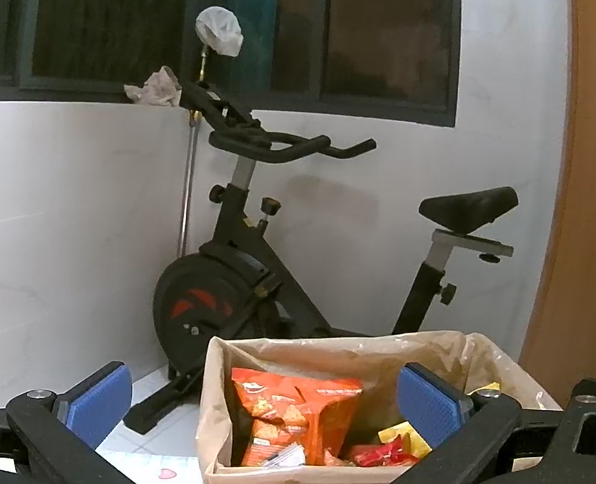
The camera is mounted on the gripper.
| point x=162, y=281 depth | 140.6 cm |
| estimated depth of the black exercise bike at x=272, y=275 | 125.5 cm |
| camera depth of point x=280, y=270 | 125.4 cm |
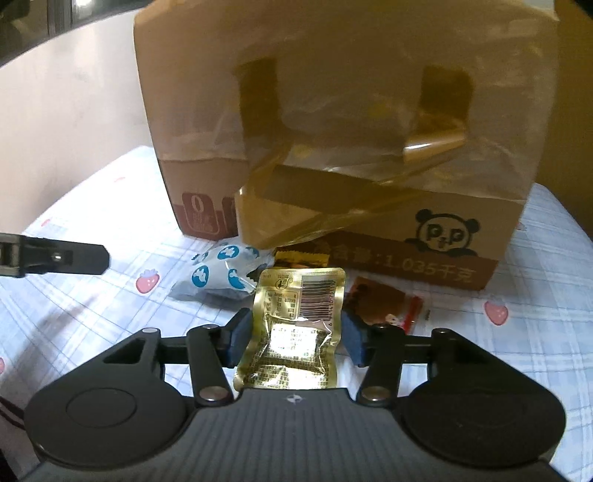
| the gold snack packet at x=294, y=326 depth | 12.9 cm |
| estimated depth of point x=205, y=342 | 8.2 cm |
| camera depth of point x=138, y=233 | 25.0 cm |
